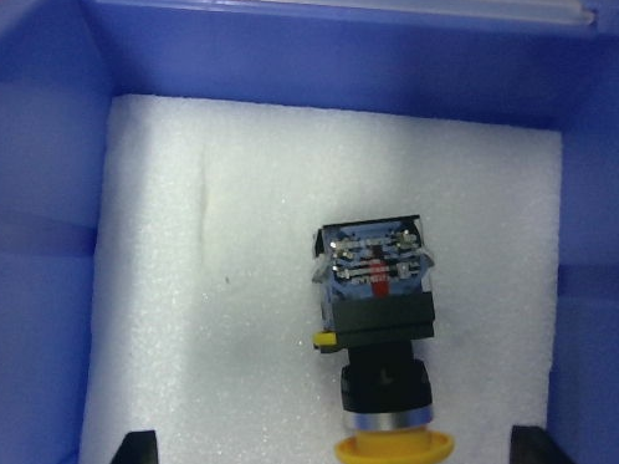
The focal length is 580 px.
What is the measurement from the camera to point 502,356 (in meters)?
0.214

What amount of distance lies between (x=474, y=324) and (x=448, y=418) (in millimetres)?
36

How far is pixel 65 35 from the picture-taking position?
7.03 inches

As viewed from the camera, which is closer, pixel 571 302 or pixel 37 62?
pixel 37 62

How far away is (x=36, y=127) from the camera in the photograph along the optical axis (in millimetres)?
166

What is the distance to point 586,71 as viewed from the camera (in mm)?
201

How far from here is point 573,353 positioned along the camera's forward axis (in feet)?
0.662

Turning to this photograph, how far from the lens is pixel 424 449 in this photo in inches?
7.15

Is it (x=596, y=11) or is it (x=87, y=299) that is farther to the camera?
(x=87, y=299)

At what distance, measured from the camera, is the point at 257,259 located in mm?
214

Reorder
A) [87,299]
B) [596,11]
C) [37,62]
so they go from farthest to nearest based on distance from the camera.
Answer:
1. [87,299]
2. [596,11]
3. [37,62]

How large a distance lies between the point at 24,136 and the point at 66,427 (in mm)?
103

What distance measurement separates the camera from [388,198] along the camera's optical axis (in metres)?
0.219

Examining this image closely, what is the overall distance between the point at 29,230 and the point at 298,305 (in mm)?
95

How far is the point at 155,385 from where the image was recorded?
0.208 metres

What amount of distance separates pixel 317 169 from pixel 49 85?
3.81 inches

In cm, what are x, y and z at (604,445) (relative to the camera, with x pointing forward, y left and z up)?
(18.0, -9.0, -6.6)

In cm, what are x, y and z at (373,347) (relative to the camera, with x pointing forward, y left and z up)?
(18.6, -2.0, -3.7)

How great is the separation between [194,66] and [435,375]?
0.467 ft

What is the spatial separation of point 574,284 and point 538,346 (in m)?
0.027

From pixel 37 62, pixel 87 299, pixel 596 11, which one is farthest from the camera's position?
pixel 87 299

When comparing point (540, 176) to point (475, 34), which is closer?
point (475, 34)

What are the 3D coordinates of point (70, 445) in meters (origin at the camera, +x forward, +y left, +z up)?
(0.201, 0.085, -0.076)
